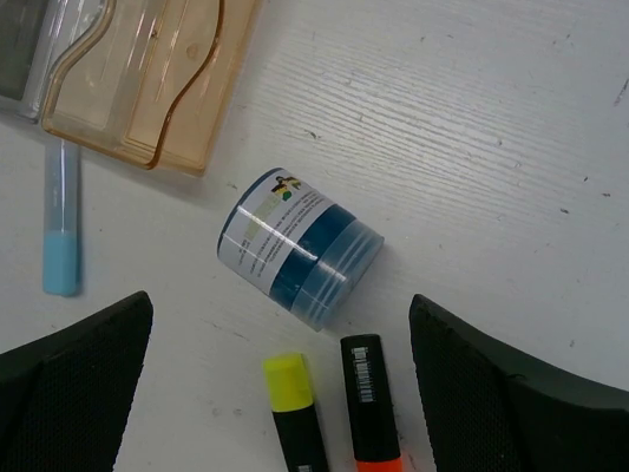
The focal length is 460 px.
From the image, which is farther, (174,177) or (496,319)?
(174,177)

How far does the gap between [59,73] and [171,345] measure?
7.23 inches

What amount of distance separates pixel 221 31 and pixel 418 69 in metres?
0.131

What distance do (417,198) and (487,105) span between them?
0.065m

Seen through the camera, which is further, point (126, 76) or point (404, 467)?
point (126, 76)

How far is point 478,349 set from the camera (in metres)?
0.099

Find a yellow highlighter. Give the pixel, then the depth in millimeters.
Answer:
[299,434], 279 millimeters

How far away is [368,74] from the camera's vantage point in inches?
11.16

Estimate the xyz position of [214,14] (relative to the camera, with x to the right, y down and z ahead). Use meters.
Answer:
(-0.066, -0.146, 0.306)

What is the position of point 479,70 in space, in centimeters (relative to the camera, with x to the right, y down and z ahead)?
(9.4, -9.4, 26.9)

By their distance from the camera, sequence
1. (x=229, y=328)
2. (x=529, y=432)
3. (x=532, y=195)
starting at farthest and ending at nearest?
1. (x=229, y=328)
2. (x=532, y=195)
3. (x=529, y=432)

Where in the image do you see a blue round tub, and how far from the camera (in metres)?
[296, 257], 0.229 metres

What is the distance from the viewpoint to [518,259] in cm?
26.4

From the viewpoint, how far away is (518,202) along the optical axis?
26.4cm

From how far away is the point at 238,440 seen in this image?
304 mm

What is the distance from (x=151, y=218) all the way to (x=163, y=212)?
10mm

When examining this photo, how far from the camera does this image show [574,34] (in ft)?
0.845

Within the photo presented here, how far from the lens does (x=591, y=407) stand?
0.063 metres

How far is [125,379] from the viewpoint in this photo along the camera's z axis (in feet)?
0.411
